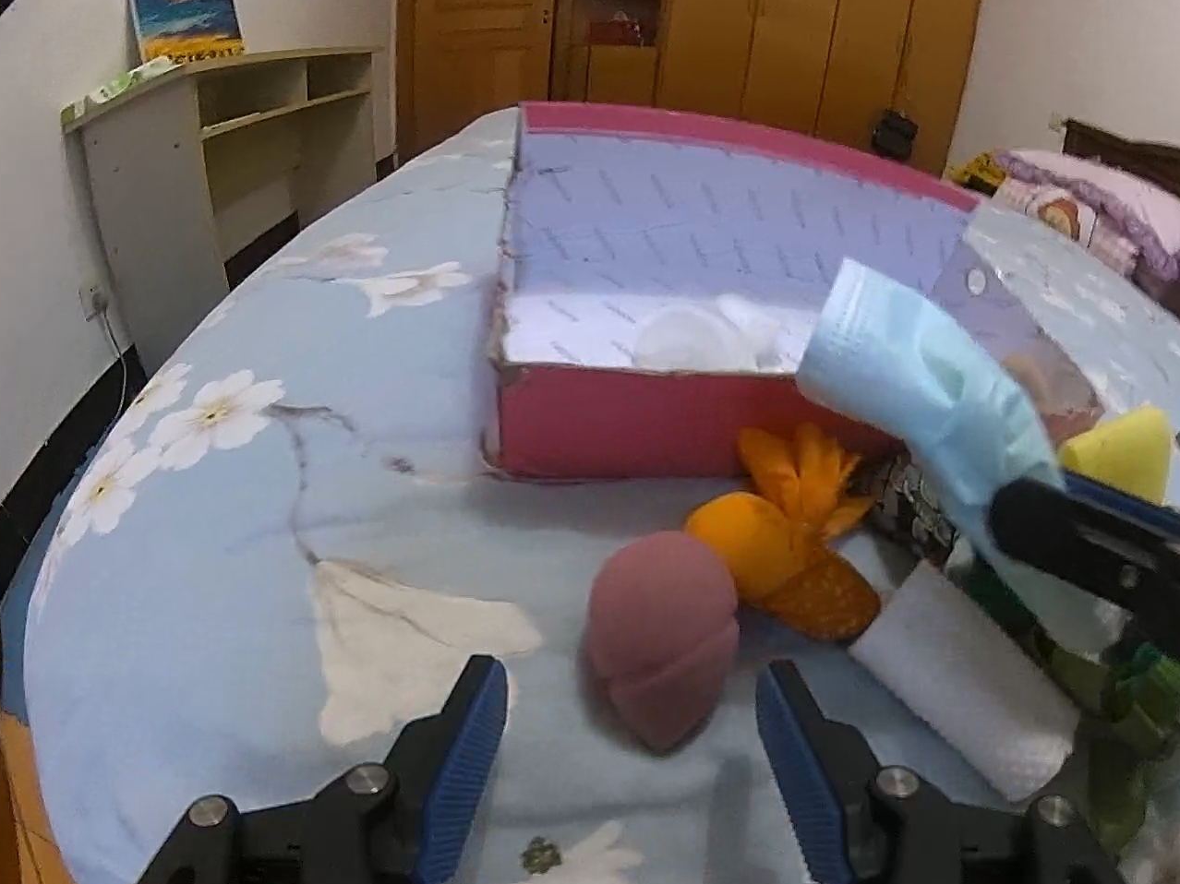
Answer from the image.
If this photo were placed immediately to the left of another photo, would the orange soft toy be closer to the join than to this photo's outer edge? yes
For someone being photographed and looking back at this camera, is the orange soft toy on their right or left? left
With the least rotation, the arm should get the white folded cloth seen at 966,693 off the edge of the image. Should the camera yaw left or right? left
